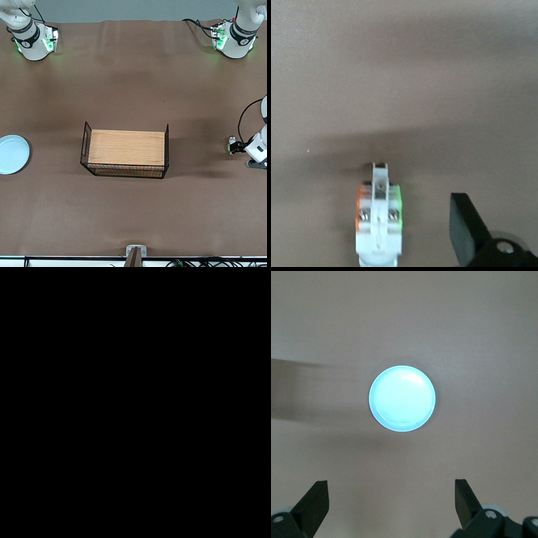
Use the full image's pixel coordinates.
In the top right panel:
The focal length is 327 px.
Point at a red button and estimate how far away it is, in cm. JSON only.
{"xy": [378, 224], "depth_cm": 21.0}
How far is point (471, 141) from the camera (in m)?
0.239
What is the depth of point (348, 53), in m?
0.226
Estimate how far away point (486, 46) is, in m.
0.227
